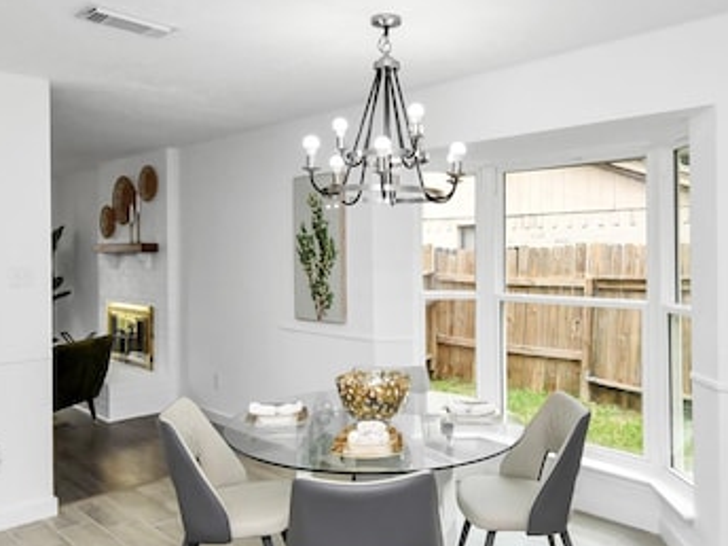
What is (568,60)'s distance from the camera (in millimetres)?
3115

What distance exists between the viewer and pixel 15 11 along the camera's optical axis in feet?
8.66

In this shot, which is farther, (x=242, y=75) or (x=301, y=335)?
(x=301, y=335)

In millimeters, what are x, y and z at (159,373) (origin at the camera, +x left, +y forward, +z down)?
(1881, 6245, 920)

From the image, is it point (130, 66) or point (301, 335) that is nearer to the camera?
point (130, 66)

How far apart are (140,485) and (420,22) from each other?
3255 millimetres

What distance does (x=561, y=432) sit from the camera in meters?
2.82

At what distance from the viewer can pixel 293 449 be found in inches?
98.2

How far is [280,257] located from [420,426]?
99.4 inches

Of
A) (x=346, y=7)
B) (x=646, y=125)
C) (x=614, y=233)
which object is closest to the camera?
(x=346, y=7)

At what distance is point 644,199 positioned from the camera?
140 inches

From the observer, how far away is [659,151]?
135 inches

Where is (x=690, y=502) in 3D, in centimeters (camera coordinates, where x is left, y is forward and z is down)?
(-157, 312, 110)

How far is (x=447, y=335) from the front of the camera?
4.41 meters

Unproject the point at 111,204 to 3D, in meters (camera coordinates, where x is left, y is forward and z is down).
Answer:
(2.62, 6.95, -0.73)

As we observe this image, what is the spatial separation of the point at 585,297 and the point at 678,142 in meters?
1.00

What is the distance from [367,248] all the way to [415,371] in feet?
3.21

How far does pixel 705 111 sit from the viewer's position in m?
2.71

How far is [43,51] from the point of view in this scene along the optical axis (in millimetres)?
3168

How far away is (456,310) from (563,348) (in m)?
0.78

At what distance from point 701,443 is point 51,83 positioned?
12.7 feet

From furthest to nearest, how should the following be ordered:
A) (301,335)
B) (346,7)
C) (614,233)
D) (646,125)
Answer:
1. (301,335)
2. (614,233)
3. (646,125)
4. (346,7)
